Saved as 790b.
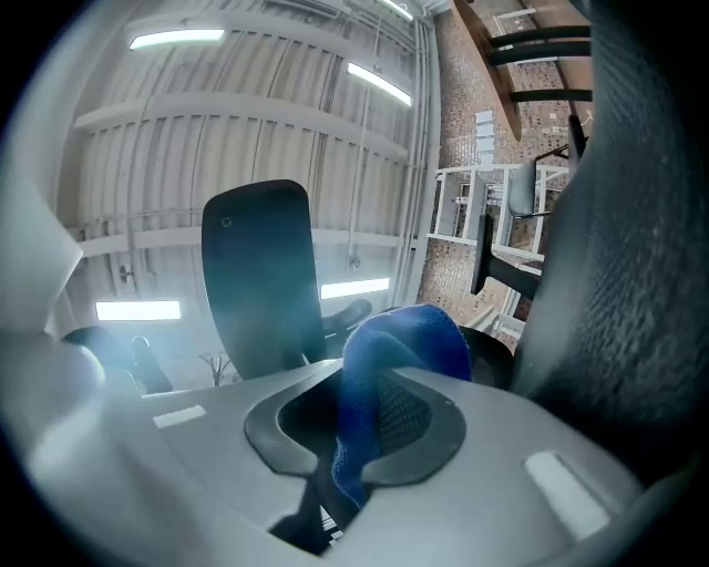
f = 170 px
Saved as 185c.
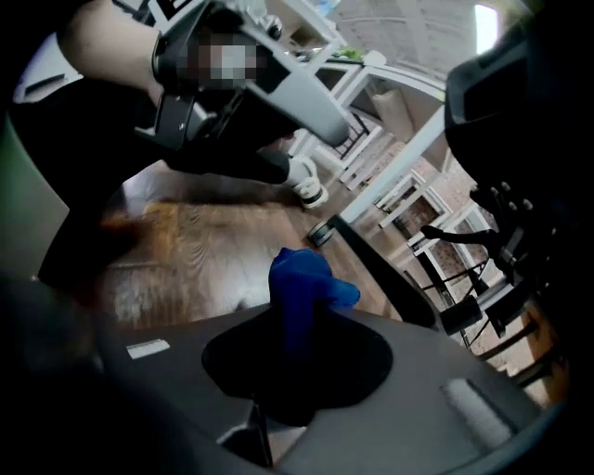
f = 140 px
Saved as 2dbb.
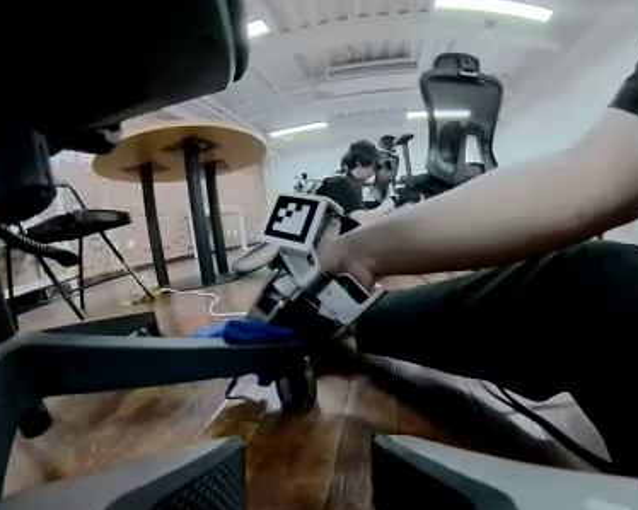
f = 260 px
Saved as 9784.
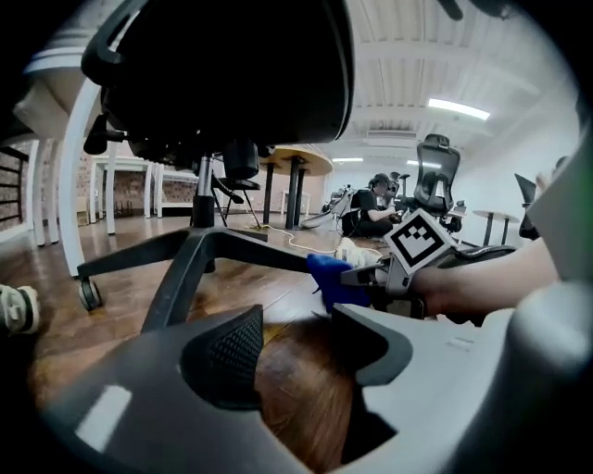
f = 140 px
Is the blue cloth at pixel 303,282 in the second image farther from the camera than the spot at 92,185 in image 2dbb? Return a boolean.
false
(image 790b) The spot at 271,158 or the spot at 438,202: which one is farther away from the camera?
the spot at 438,202
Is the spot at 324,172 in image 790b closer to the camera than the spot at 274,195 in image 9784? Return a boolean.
true
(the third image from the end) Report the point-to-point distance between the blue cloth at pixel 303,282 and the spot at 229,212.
about 0.8 ft
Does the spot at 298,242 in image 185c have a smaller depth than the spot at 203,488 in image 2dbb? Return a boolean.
false
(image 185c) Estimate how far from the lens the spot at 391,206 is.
about 7.6 ft
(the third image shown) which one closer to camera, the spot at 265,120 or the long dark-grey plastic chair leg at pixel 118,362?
the long dark-grey plastic chair leg at pixel 118,362
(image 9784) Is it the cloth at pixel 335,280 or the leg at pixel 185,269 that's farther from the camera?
the cloth
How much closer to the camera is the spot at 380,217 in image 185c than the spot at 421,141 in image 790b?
3.2 ft
